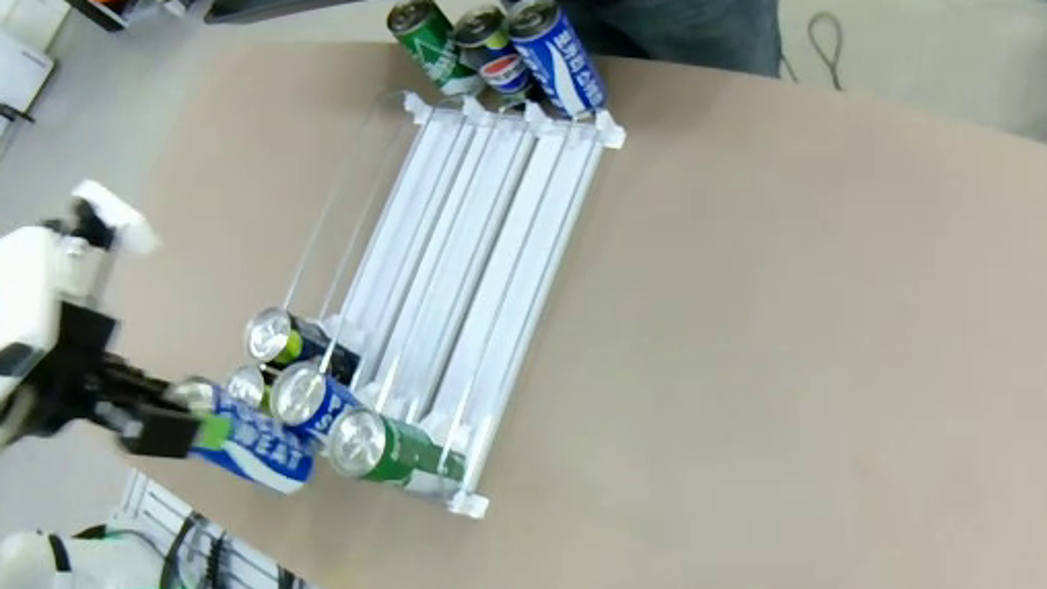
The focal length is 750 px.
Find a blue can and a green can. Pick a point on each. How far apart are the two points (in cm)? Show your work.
Blue can: pixel (543, 36), depth ≈ 59.3 cm
Green can: pixel (374, 447), depth ≈ 53.1 cm
Difference in the image plane ≈ 36.8 cm
Depth difference = 59.3 − 53.1 = 6.2 cm
Distance = √(difference in the image plane² + depth difference²) = √(36.8² + 6.2²) = 37.3 cm
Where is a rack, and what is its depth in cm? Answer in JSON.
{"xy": [437, 287], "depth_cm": 70.5}
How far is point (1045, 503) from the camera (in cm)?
47.7
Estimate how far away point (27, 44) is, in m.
3.112
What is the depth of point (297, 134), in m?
0.843
